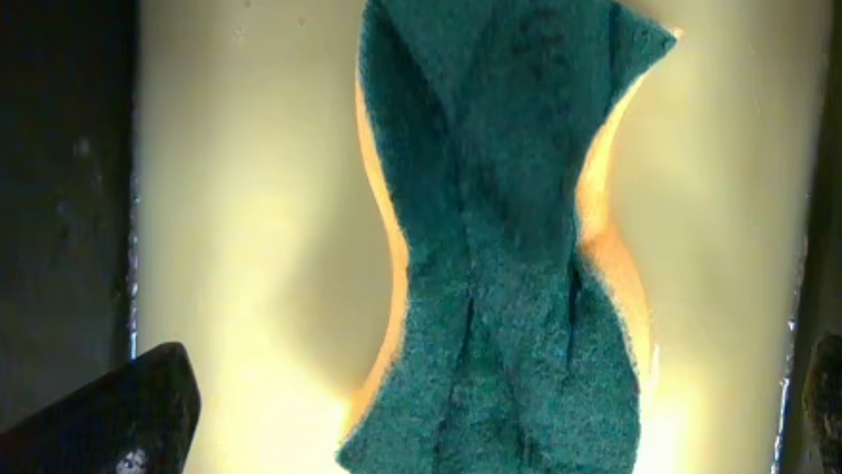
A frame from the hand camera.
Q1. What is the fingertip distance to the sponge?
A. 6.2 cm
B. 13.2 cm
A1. A

